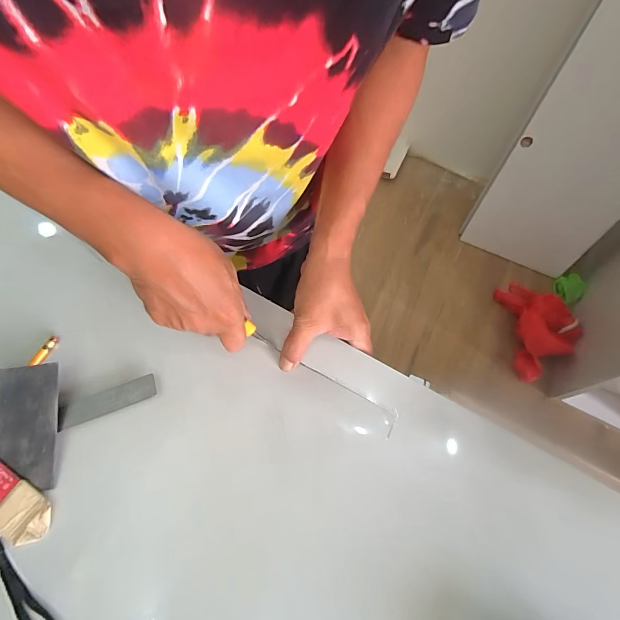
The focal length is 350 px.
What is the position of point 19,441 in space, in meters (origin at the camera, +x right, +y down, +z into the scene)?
(-0.265, 0.120, 0.321)

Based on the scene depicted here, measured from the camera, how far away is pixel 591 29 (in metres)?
0.839

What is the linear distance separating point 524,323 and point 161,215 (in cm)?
128.4

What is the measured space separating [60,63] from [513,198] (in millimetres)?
1432

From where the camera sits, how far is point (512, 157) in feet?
3.846

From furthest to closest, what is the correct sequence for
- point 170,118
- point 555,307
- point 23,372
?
point 555,307 → point 23,372 → point 170,118

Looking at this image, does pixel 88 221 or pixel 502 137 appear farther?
pixel 502 137

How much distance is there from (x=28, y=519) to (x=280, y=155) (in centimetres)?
37.0

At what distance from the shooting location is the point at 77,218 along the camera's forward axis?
256mm

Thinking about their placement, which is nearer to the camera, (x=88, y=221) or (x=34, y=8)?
(x=34, y=8)

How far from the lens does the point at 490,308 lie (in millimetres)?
1319

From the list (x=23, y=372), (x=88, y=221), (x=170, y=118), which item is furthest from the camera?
(x=23, y=372)

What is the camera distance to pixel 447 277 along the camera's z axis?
137.4cm

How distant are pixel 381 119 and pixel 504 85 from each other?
110.1cm

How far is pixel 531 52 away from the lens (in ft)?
3.331

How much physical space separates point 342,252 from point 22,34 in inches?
9.97

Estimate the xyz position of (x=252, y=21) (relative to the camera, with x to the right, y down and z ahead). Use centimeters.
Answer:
(-3.1, -15.3, 18.7)

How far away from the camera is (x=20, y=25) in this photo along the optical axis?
159mm

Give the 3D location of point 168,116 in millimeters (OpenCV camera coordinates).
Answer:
(-89, -121, 222)

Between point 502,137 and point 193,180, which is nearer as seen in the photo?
point 193,180

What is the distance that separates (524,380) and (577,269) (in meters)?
0.500

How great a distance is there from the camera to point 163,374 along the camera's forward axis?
1.159ft

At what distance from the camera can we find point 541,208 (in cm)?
125.0
